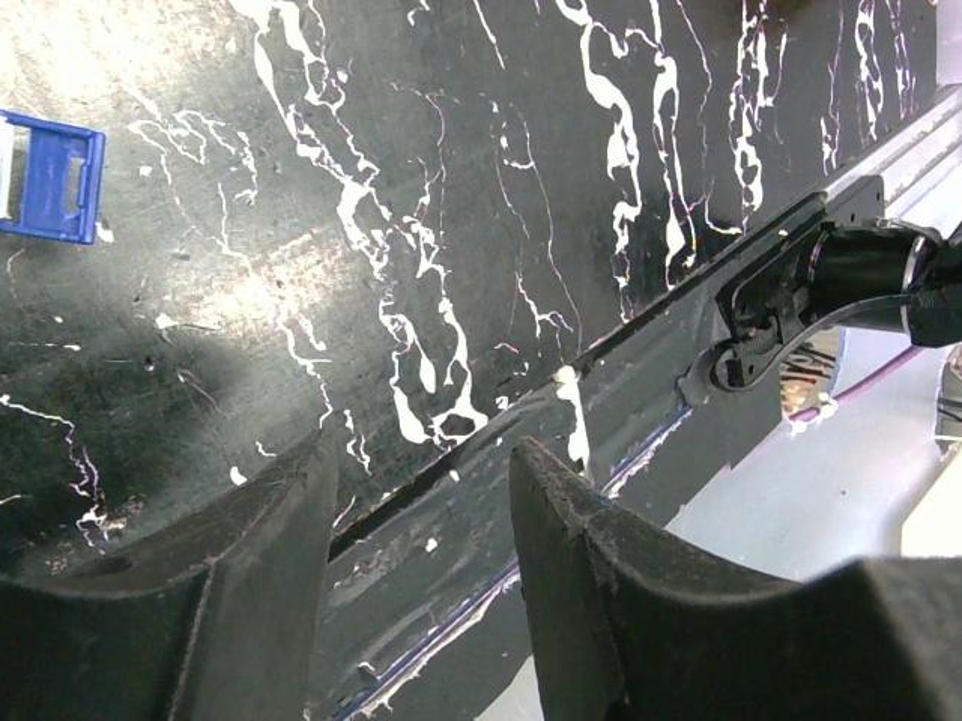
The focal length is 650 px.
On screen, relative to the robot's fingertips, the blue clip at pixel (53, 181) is higher.
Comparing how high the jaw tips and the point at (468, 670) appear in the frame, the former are higher.
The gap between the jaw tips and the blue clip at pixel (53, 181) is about 10 centimeters.
